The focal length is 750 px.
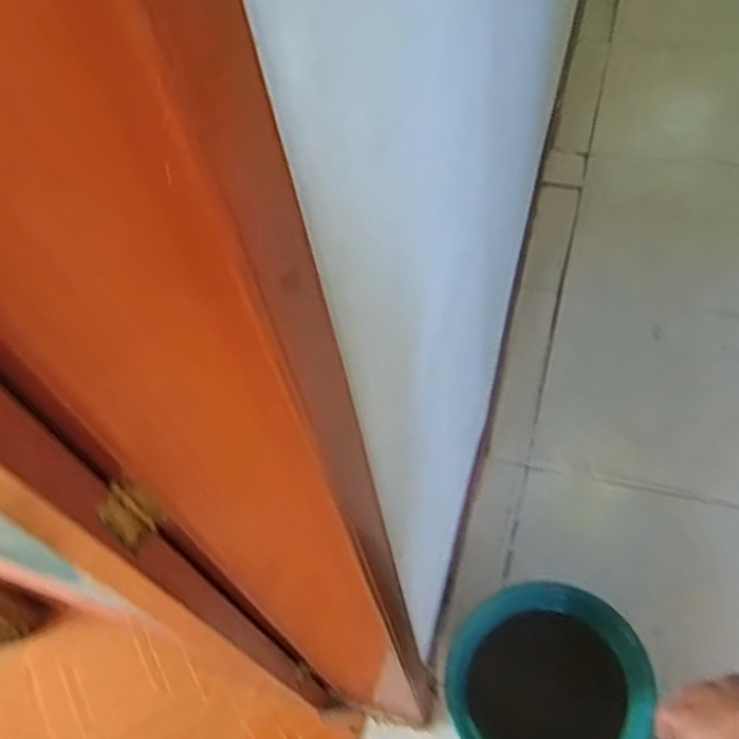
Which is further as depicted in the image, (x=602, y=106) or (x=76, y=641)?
(x=602, y=106)

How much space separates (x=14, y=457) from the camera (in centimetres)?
48.6

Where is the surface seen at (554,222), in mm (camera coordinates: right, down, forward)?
(483, -382, 1980)

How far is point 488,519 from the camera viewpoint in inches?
61.80

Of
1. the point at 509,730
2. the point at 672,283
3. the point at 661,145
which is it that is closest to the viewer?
the point at 509,730

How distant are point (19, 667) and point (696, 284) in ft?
5.773

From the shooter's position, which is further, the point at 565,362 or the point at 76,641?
the point at 565,362

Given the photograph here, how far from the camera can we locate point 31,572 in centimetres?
132.6

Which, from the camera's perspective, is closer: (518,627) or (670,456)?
(518,627)

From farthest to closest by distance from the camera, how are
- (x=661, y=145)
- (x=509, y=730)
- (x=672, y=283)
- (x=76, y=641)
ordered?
1. (x=661, y=145)
2. (x=672, y=283)
3. (x=76, y=641)
4. (x=509, y=730)

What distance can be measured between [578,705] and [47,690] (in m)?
1.047

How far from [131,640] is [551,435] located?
0.983 m

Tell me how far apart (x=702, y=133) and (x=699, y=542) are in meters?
1.145

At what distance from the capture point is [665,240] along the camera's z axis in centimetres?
194.4

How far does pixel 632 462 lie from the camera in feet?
5.428

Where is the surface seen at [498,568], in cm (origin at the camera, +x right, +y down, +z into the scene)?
(26.4, 40.7, 152.1)

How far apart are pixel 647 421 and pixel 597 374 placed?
0.155 meters

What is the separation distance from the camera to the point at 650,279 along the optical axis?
1.888 m

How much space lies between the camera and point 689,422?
1728 mm

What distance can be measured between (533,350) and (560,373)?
8.7 centimetres

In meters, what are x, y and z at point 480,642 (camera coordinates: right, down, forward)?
(0.206, 0.505, 1.370)

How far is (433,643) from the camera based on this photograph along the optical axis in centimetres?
142.6

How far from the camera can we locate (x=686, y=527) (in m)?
1.566
